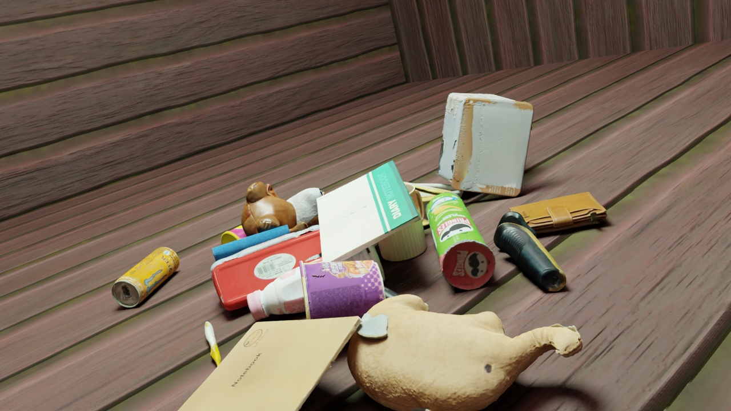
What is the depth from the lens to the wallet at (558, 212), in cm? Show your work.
Opposite edges: (510, 209), (606, 217)
Physical size across the view ≈ 15.3 cm
Apparent size = √((606 - 510)² + (217 - 209)²) = 96 px
Focal length ≈ 520 px
Depth = focal length × physical size / apparent size = 520 × 15.3 / 96 = 82.9 cm
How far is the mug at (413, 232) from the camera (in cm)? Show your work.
Opposite edges: (415, 187), (384, 259)
Physical size across the view ≈ 13.2 cm
Apparent size = √((415 - 384)² + (259 - 187)²) = 78 px
Depth = focal length × physical size / apparent size = 520 × 13.2 / 78 = 88.0 cm
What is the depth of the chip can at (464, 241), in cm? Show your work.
Opposite edges: (432, 199), (482, 286)
Physical size across the view ≈ 15.4 cm
Apparent size = √((482 - 432)² + (286 - 199)²) = 100 px
Depth = focal length × physical size / apparent size = 520 × 15.4 / 100 = 80.1 cm
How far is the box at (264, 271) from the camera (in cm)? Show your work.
Opposite edges: (215, 290), (320, 248)
Physical size across the view ≈ 18.7 cm
Apparent size = √((320 - 215)² + (290 - 248)²) = 113 px
Depth = focal length × physical size / apparent size = 520 × 18.7 / 113 = 86.1 cm
